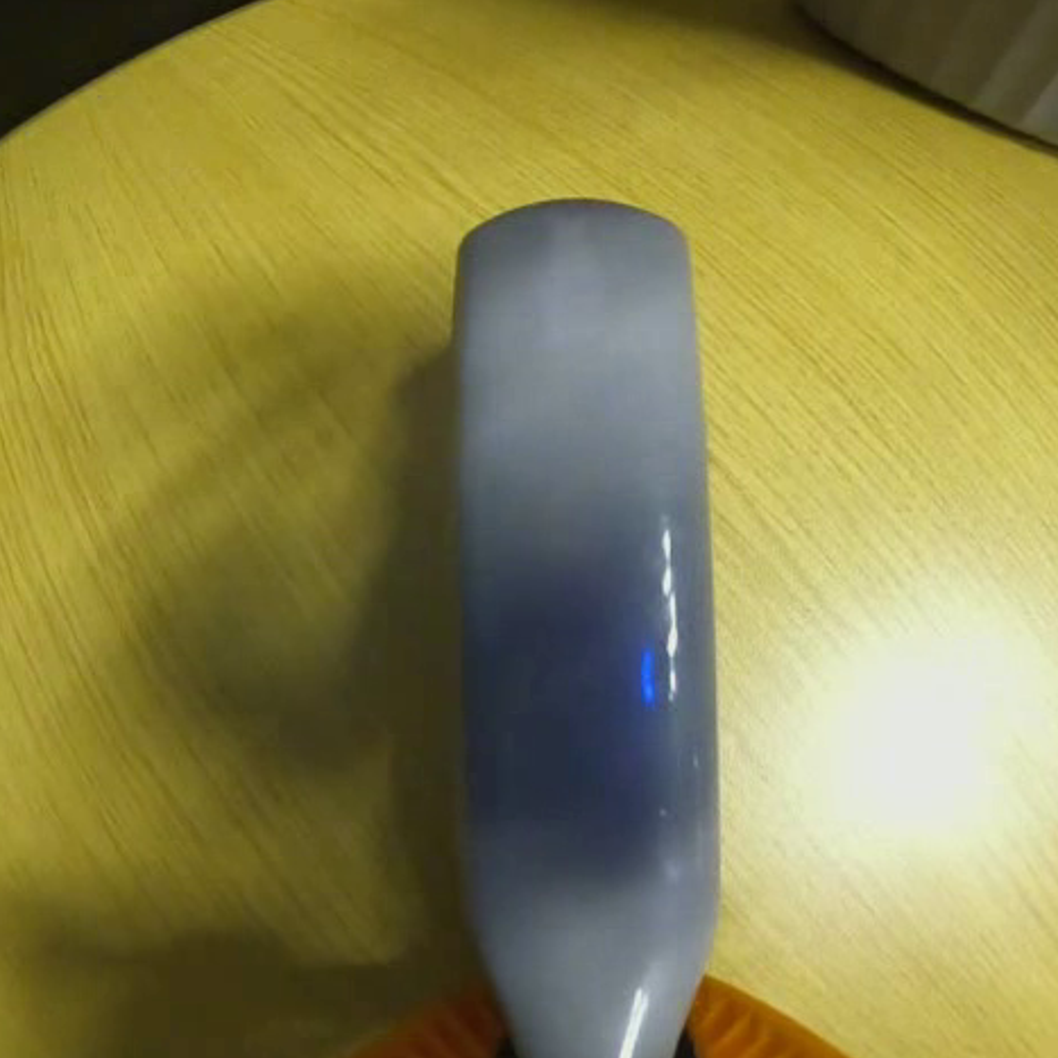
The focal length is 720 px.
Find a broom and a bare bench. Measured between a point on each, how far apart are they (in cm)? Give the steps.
Broom: pixel (581, 599), depth ~ 9.4 cm
Bare bench: pixel (64, 485), depth ~ 13.2 cm
Gap in the image plane ~ 12.7 cm
Depth gap = 13.2 - 9.4 = 3.8 cm
Distance = sqrt(gap in the image plane**2 + depth gap**2) = sqrt(12.7**2 + 3.8**2) = 13.3 cm
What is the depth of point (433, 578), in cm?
13.6
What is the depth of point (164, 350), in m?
0.136
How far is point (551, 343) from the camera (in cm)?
9.5
